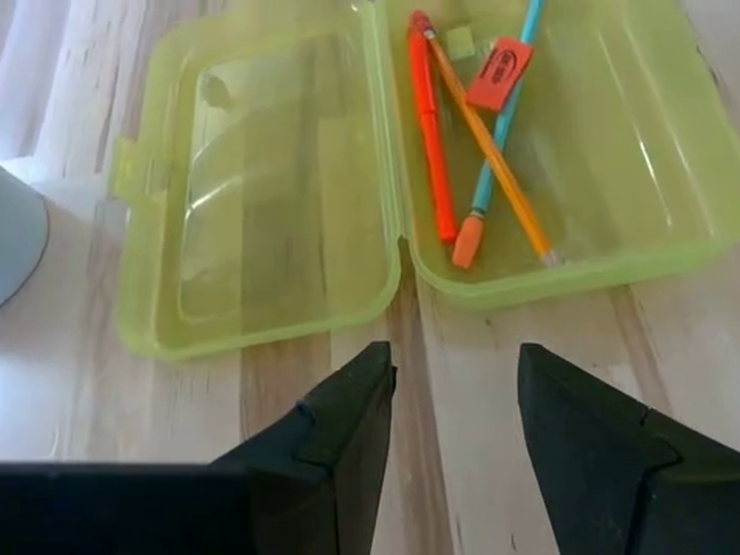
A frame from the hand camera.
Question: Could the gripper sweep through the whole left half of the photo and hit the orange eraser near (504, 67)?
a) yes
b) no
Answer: b)

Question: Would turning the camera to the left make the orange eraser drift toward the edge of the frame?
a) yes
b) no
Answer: a)

